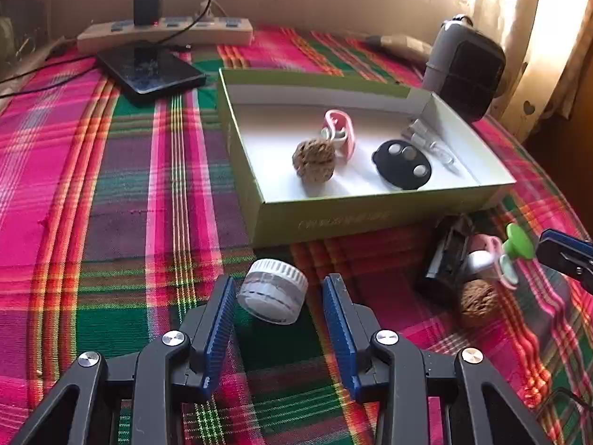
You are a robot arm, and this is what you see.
Where in the image do you see the phone, and how far from the camera (in cm)? Answer: (151, 74), 24.4 cm
Can you see the pink clip? Answer: yes
